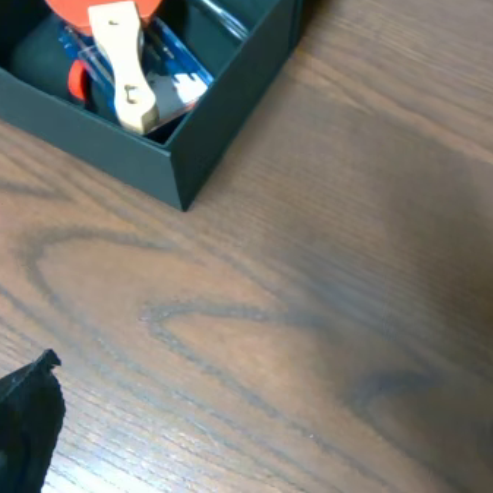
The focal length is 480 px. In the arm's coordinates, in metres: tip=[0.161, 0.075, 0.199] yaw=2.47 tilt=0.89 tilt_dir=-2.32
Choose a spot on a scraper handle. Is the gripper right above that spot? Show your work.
Scraper handle: at (114, 16)
Going straight down, the gripper lands at: (249, 440)
Gap right in the image ≈ -0.109 m
Gap up in the image ≈ 0.271 m
Image right, in the arm's axes = (cos(yaw), sin(yaw)) = (cos(2.47), sin(2.47)) = (-0.783, 0.622)
Image up, in the arm's axes = (-sin(yaw), cos(yaw)) = (-0.622, -0.783)
Move = gap right * image right + gap up * image up = -0.109 * (-0.783, 0.622) + 0.271 * (-0.622, -0.783) = (-0.083, -0.280) m
Goal = tip + move = (0.161, 0.075) + (-0.083, -0.280) = (0.078, -0.205) m
Distance to move = sqrt((-0.083)^2 + (-0.280)^2) = 0.292 m
Lined up (within 0.02 m)? 0.292 >= 0.02, so no
